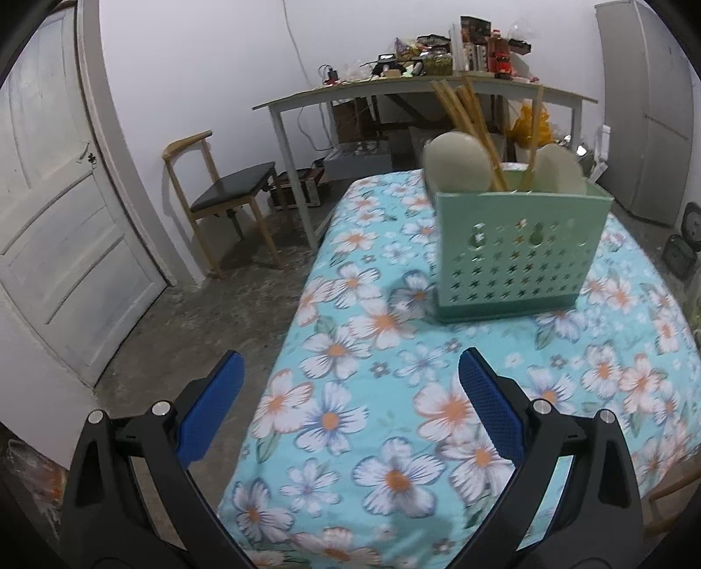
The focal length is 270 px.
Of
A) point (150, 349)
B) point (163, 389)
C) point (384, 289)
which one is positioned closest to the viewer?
point (384, 289)

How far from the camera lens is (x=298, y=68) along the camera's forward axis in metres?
1.706

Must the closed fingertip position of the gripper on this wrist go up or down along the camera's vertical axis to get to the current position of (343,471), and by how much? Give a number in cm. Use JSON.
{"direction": "down", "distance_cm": 11.6}

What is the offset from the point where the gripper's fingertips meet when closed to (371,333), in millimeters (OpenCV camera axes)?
(20, 21, 139)

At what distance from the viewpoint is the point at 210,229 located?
1304mm

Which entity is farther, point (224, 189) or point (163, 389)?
point (224, 189)

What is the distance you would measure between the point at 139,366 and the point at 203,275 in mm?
602

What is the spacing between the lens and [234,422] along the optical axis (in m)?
0.693

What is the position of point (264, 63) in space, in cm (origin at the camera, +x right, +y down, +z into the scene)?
(-61.4, -150.5, 135.8)

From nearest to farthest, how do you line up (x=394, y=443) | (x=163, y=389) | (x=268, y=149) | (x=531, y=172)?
(x=394, y=443) → (x=531, y=172) → (x=163, y=389) → (x=268, y=149)

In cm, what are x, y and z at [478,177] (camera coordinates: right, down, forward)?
(9.3, -7.5, 17.4)

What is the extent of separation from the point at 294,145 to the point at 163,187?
1160 millimetres

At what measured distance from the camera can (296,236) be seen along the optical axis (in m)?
1.433

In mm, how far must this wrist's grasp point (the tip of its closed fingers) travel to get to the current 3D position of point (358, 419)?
112

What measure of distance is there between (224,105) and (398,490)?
172.1cm

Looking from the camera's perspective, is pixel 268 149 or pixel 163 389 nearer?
pixel 163 389

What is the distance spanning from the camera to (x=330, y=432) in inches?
7.81

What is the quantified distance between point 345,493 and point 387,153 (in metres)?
1.124

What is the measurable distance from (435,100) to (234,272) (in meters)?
1.613

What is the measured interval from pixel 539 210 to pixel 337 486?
0.271m

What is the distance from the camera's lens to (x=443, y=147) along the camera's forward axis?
0.178 m

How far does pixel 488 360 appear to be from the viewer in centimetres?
22.2

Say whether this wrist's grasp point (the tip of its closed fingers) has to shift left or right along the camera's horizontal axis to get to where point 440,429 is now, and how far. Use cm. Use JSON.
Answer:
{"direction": "right", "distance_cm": 7.3}

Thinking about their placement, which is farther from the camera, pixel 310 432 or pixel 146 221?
pixel 146 221

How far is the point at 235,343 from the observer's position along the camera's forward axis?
3.067 feet

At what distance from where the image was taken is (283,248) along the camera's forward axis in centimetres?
135.9

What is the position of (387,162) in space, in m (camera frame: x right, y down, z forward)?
(0.146, -0.486, 1.044)
